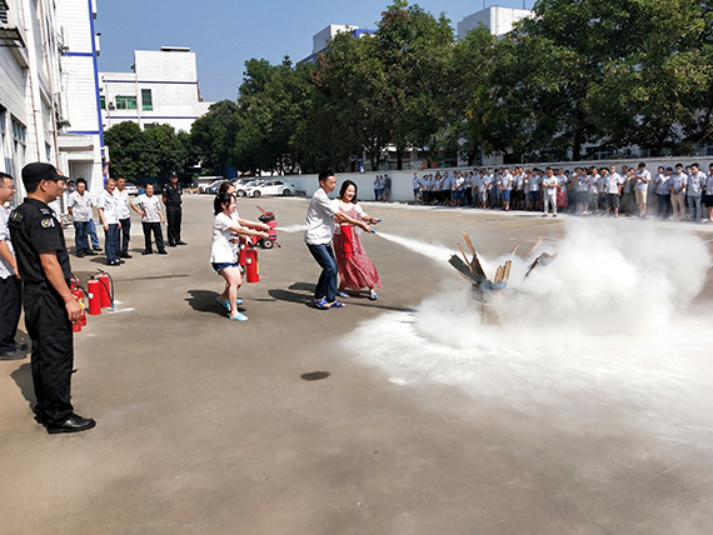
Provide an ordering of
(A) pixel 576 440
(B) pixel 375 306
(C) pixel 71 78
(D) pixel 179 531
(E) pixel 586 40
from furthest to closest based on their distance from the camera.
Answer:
(C) pixel 71 78, (E) pixel 586 40, (B) pixel 375 306, (A) pixel 576 440, (D) pixel 179 531

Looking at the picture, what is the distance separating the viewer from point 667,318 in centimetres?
678

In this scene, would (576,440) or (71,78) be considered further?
(71,78)

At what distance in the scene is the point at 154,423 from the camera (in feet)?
14.8

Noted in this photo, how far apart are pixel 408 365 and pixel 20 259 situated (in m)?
3.47

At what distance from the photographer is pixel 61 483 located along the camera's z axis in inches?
144

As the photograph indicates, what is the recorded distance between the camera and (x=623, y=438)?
403 centimetres

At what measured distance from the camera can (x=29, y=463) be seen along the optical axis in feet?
12.9

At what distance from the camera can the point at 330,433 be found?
426 cm

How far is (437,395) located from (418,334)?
5.94 ft

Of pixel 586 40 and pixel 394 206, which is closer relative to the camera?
pixel 586 40

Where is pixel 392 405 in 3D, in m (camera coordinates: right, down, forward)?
(0.29, 1.14, 4.71)

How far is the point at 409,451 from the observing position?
3.94 m

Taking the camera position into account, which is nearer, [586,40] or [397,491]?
[397,491]

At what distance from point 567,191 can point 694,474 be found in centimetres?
2000

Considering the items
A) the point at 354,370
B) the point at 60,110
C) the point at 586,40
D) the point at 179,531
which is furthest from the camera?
the point at 60,110

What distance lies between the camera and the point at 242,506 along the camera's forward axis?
335cm

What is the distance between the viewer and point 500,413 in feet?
14.7

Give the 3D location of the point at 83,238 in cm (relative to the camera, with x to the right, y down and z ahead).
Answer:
(-679, -73, 1416)

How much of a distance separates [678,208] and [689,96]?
719cm

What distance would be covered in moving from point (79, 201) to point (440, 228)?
10619mm

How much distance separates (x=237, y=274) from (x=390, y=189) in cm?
2975

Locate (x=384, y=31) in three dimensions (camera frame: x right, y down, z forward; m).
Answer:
(1.82, -15.26, 36.91)
